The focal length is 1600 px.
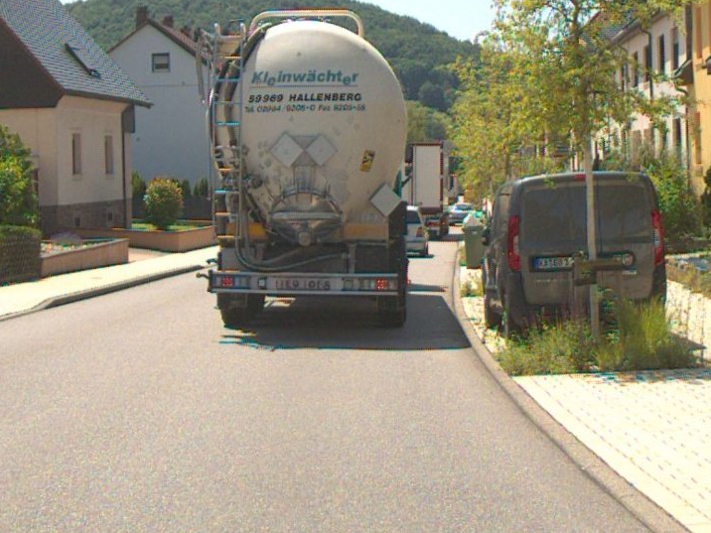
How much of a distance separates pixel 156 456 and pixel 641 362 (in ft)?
21.2

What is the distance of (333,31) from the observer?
19.3m

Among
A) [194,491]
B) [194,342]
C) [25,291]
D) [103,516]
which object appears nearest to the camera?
[103,516]

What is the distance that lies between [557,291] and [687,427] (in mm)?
6168

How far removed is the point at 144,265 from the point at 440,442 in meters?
30.1

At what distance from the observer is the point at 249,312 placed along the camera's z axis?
21714 mm

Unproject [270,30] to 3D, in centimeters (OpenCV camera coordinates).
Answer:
(-103, -273, 1938)

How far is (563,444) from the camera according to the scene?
11.1m

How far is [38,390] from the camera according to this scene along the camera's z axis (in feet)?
45.8

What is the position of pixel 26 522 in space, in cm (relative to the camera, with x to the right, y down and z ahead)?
(-165, 122, 800)

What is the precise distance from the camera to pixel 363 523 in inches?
321

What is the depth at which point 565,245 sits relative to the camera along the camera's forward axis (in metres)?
17.3

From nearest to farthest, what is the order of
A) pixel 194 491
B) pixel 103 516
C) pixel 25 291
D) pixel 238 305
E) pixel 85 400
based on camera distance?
1. pixel 103 516
2. pixel 194 491
3. pixel 85 400
4. pixel 238 305
5. pixel 25 291

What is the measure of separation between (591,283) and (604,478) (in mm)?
6876

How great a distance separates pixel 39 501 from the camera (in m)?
8.68

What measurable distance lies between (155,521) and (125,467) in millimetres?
1657

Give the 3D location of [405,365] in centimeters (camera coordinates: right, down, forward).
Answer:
(51, 98, 1668)

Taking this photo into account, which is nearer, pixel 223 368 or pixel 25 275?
pixel 223 368

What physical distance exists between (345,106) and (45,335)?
4.76 metres

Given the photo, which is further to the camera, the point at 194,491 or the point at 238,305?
the point at 238,305

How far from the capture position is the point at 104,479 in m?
9.21

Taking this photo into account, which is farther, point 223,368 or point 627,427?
point 223,368

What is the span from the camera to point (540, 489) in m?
9.19
